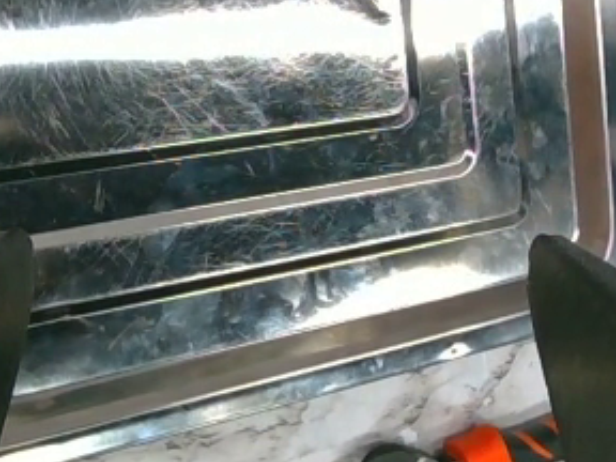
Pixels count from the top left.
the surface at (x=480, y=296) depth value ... 0.318 metres
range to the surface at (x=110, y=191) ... 0.261 metres
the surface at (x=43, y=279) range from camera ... 0.257 metres
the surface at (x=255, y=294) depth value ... 0.284 metres
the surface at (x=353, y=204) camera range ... 0.294 metres
